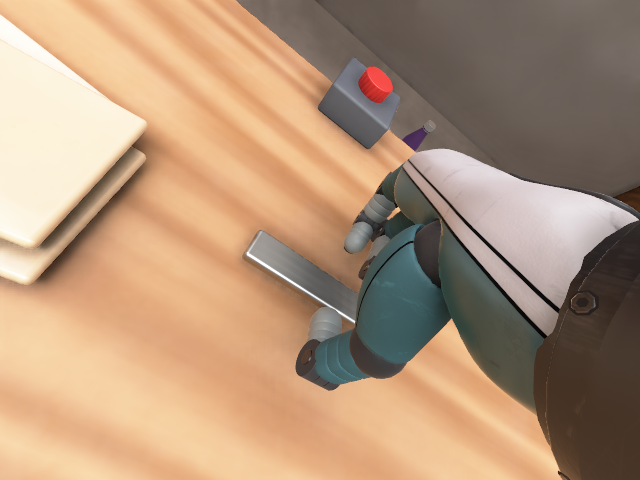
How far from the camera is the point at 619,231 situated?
5.3cm

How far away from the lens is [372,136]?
0.267 metres

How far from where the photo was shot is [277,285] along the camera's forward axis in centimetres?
17.9

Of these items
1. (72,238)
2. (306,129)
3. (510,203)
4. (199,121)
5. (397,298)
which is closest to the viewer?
(510,203)

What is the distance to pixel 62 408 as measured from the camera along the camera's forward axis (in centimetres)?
11.4

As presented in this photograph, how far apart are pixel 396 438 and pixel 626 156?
1.519 metres

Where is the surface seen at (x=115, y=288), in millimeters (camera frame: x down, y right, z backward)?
(22, -93, -138)

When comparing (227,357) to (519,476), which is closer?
(227,357)

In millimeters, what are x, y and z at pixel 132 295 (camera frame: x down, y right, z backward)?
(26, -87, -141)

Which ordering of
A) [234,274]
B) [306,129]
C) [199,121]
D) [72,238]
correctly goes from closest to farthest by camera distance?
[72,238] < [234,274] < [199,121] < [306,129]

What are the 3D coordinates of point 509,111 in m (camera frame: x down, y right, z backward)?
(-0.489, 0.721, -1.157)

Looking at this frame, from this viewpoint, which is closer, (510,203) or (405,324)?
(510,203)

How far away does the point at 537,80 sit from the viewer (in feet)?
3.470

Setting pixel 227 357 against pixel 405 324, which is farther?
pixel 227 357

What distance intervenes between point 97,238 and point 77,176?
0.100 ft

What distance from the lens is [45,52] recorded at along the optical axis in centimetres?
14.9

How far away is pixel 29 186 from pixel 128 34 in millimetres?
142

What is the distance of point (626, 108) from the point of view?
3.381 ft

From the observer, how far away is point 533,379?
0.054 m

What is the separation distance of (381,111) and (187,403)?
25.0 centimetres

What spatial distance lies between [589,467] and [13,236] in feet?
0.537

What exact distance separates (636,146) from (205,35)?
1518mm

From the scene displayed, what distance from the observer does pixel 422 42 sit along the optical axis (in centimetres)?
109.1
